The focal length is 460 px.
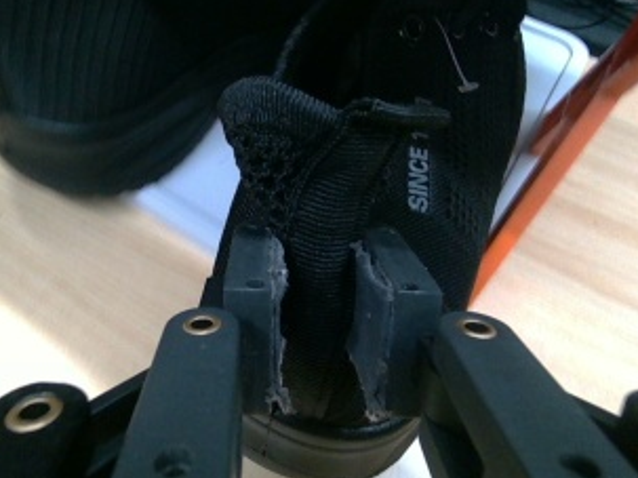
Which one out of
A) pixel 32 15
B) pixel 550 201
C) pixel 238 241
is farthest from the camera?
pixel 550 201

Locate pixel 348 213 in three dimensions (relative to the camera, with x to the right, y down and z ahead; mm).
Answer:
(6, -5, 94)

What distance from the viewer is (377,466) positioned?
0.375 feet

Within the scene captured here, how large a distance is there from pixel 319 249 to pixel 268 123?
0.090ft

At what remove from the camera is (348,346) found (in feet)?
0.32

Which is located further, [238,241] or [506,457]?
[238,241]

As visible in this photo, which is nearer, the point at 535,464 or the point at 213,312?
the point at 535,464

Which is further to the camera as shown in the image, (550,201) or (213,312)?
(550,201)

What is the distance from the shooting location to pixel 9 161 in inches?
7.16

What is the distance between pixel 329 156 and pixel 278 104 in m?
0.01

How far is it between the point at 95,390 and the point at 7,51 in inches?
5.00

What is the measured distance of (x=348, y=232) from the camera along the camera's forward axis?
0.10 metres

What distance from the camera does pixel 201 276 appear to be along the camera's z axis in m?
0.20

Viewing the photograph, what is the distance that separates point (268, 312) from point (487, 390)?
0.116 feet

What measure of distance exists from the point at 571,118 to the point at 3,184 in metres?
0.25

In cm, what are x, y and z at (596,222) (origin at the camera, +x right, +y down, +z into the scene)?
(13.7, -0.8, 24.1)

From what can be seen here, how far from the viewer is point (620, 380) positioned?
197 mm

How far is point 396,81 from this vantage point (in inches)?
4.83

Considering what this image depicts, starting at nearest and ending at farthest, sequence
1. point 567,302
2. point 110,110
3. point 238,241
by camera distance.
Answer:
point 238,241 → point 110,110 → point 567,302

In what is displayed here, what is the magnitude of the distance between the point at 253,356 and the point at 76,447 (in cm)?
3.1

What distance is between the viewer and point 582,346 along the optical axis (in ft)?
0.66

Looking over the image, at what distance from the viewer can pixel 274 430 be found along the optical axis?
0.10 metres

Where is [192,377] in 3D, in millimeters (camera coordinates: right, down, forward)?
(-17, 19, 60)
